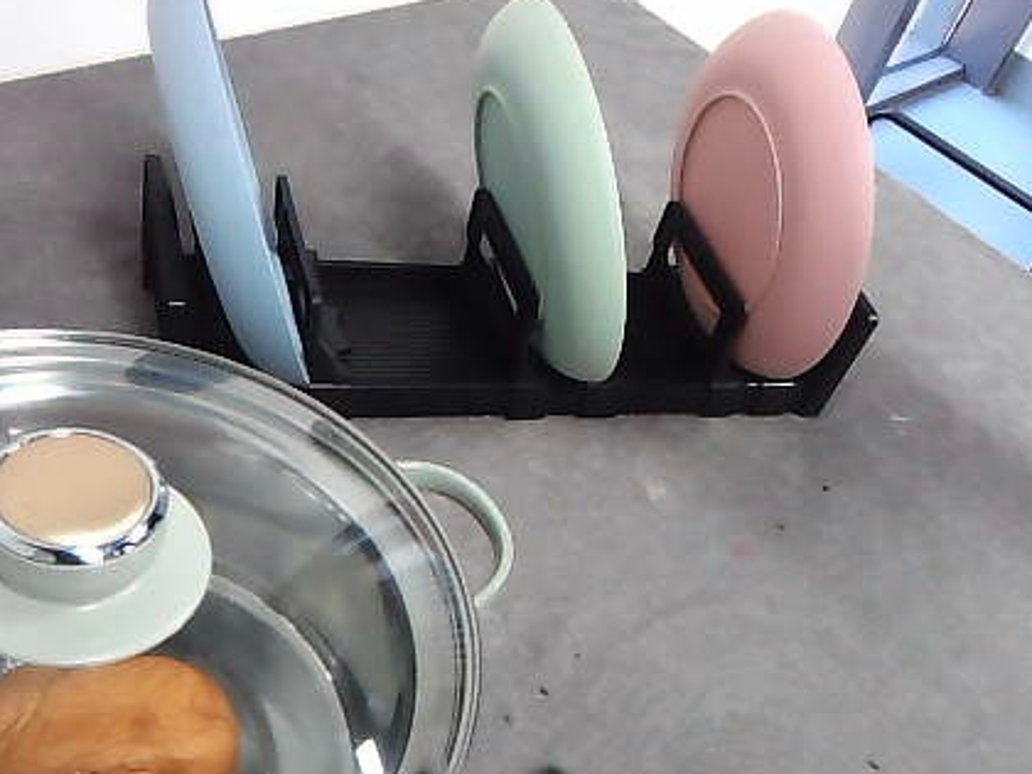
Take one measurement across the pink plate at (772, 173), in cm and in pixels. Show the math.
Real span ~ 19.4 cm
Edges: (774, 13), (774, 374)
Span in pixels = 374 - 13 = 361 px
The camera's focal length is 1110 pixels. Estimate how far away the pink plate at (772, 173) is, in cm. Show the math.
Depth = focal length * real span / span in pixels = 1110 * 19.4 / 361 = 59.7 cm
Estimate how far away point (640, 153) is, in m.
0.893
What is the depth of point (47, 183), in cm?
67.9
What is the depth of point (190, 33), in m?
0.454
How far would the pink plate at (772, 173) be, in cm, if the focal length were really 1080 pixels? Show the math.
Depth = focal length * real span / span in pixels = 1080 * 19.4 / 361 = 58.0 cm
